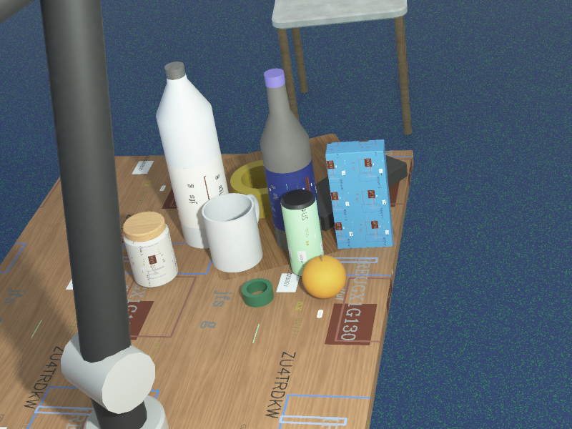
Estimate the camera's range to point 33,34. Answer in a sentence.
The camera is 4.79 m from point 33,34.
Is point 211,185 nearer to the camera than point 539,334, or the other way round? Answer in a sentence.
That's point 211,185.
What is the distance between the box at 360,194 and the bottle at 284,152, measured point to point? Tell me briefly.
Roughly 0.13 m.
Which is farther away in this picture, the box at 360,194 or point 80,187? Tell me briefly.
The box at 360,194.
